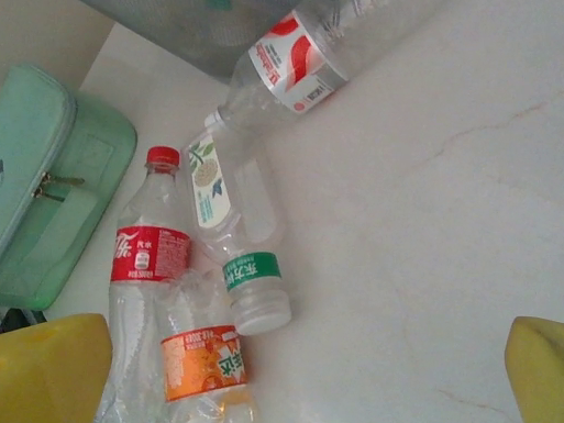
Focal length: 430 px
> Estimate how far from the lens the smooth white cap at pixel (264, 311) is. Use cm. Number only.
28.4
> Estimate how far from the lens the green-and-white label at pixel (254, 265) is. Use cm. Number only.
29.7
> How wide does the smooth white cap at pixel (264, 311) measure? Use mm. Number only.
38
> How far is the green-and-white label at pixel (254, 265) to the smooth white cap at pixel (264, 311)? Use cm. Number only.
3.2
